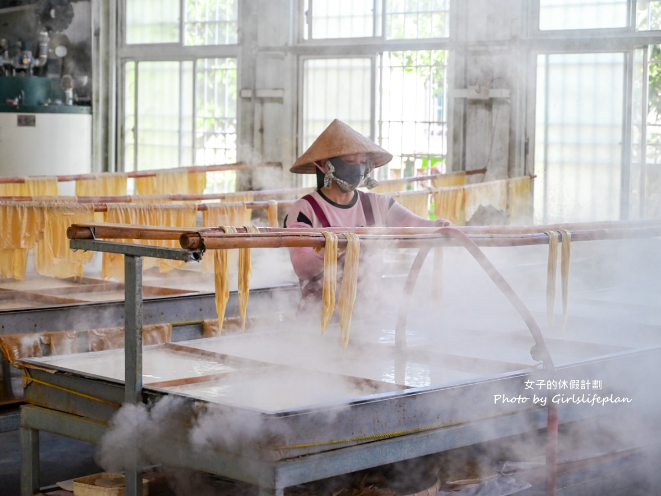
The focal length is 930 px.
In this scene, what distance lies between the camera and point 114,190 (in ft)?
25.3

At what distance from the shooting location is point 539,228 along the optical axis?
12.2 feet

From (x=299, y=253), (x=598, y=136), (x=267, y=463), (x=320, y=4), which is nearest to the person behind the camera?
(x=267, y=463)

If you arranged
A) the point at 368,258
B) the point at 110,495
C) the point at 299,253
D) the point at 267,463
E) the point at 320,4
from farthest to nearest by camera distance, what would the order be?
1. the point at 320,4
2. the point at 368,258
3. the point at 299,253
4. the point at 110,495
5. the point at 267,463

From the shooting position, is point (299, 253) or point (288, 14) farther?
point (288, 14)

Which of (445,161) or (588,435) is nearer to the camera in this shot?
(588,435)

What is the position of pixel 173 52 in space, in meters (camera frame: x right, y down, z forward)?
(-1.84, -2.29, 10.86)

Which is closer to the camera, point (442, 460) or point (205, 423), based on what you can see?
point (205, 423)

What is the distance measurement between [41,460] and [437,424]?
3005mm

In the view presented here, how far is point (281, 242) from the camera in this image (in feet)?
9.44

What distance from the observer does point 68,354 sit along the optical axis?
3462 mm

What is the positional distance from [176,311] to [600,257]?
390cm

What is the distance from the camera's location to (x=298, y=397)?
3.06 meters

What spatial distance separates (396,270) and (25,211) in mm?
2484

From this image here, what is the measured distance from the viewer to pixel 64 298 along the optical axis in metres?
5.29

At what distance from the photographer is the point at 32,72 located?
11.0 meters

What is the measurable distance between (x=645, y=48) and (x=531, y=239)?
505cm

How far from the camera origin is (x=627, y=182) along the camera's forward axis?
8087 mm

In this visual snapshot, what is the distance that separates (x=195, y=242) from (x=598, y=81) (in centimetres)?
630

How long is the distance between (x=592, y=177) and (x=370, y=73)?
254 centimetres

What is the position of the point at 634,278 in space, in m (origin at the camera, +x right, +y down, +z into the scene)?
(2.40, 0.24, 7.34)

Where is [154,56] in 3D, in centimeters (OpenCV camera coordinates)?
(-209, -228, 1101)

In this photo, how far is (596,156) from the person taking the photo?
8305 mm
